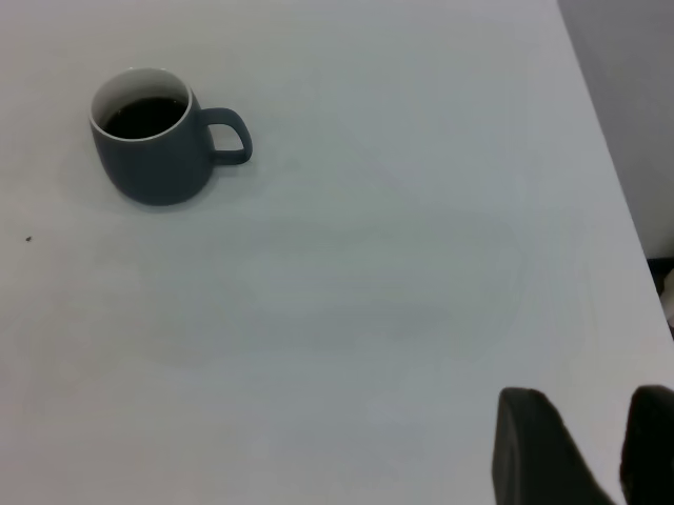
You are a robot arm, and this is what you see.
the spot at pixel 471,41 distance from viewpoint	66 centimeters.
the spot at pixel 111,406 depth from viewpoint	47 centimeters.
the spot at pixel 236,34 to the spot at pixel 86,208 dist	24 centimeters.
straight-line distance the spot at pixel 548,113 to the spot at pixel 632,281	19 centimeters.
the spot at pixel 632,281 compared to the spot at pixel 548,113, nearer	The spot at pixel 632,281.
